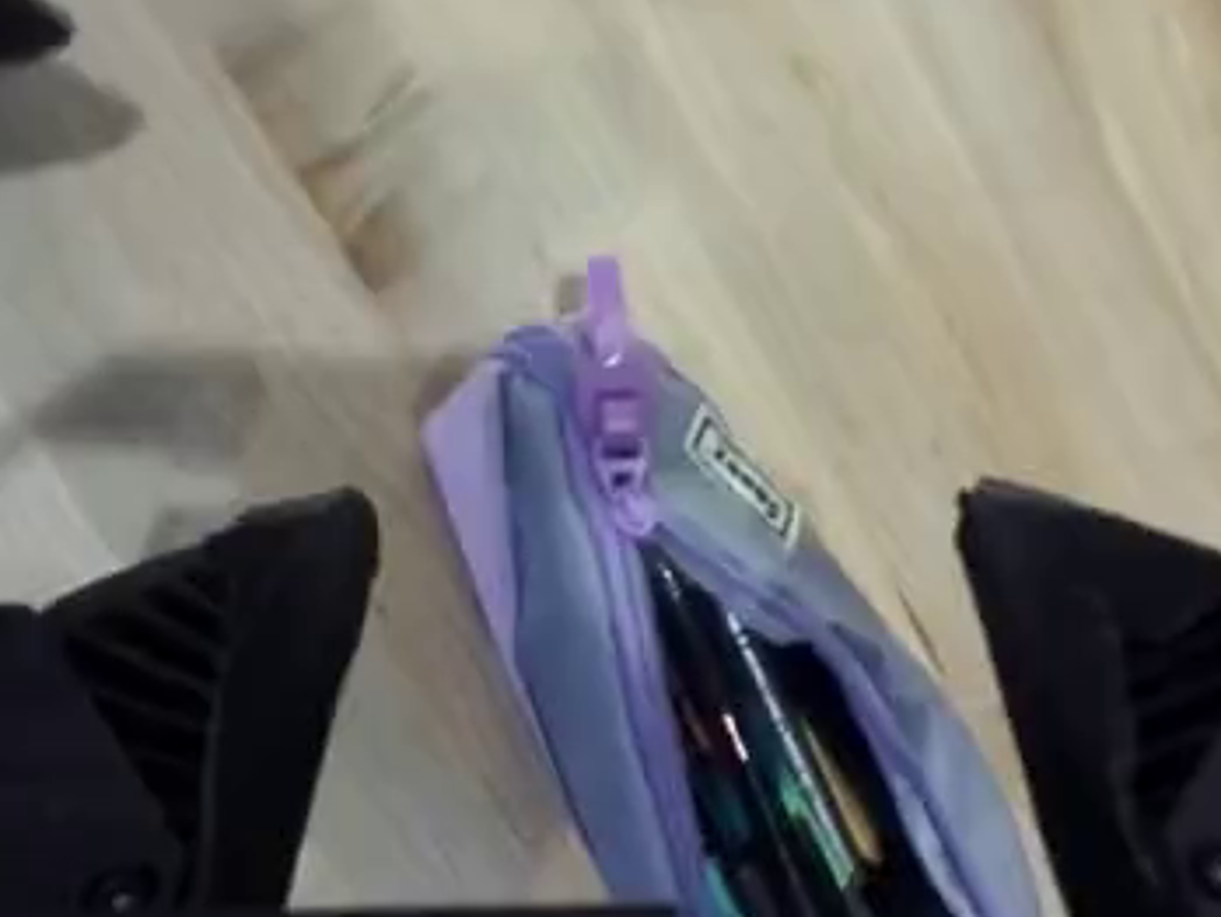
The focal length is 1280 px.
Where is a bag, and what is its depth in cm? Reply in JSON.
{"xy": [610, 498], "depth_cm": 28.1}
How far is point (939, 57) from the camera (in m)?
0.398
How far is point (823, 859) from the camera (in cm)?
34.2
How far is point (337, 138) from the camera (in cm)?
34.5
